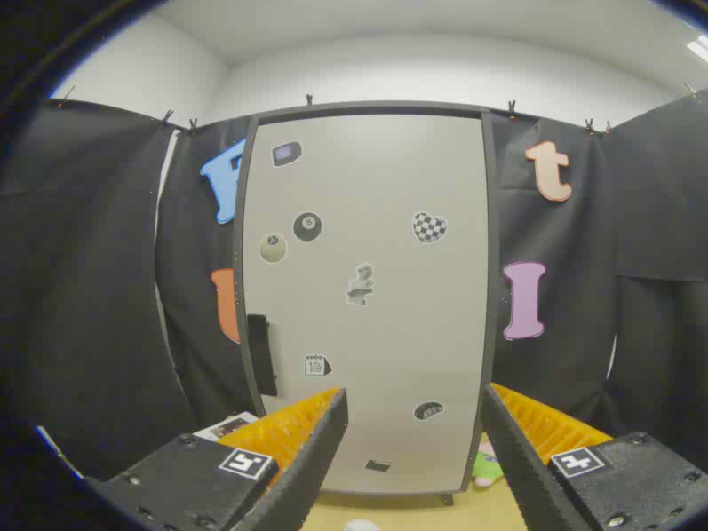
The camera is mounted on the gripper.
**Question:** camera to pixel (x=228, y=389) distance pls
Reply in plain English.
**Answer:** From the viewpoint of this photo, pixel (x=228, y=389) is 95.4 cm away.

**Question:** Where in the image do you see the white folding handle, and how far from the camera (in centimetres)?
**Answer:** The camera can't see the white folding handle from here.

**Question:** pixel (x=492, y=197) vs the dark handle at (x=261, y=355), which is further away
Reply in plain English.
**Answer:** Ranking pixel (x=492, y=197) and the dark handle at (x=261, y=355) by depth, the farther comes out as the dark handle at (x=261, y=355).

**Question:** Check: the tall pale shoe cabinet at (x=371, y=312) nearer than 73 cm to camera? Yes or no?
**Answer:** Yes

